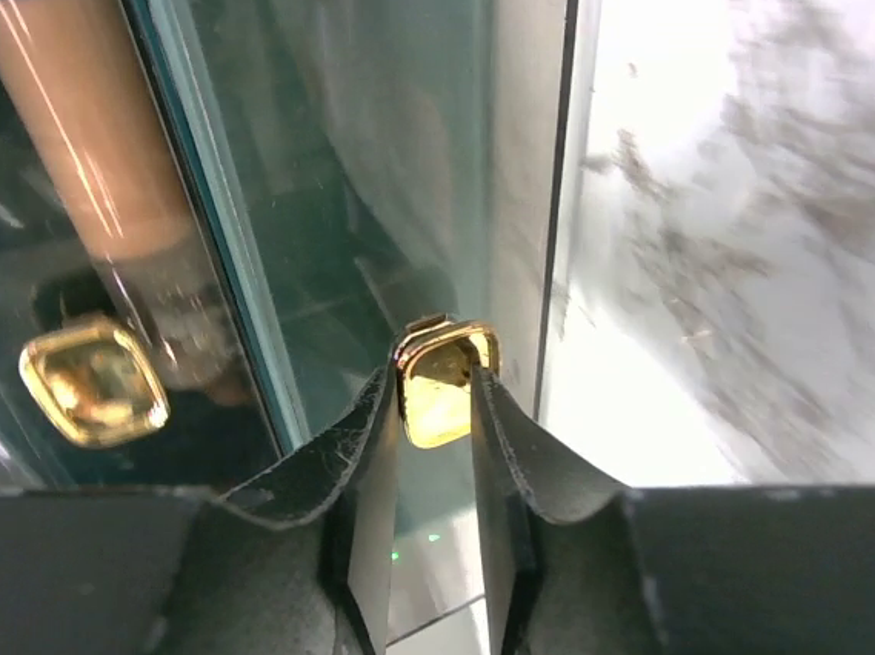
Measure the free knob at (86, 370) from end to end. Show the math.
Actual span ≈ 3.4 cm
Opposite edges: (65, 326), (121, 443)
Span in the image = √((121 − 65)² + (443 − 326)²) = 130 px
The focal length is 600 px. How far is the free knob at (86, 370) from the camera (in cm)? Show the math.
Depth = focal length × actual span ÷ span in the image = 600 × 3.4 ÷ 130 = 15.7 cm
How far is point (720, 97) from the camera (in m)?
0.101
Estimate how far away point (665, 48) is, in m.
0.109
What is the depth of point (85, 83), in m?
0.130
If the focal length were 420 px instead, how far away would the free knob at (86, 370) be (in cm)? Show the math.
Depth = focal length × actual span ÷ span in the image = 420 × 3.4 ÷ 130 = 11.0 cm
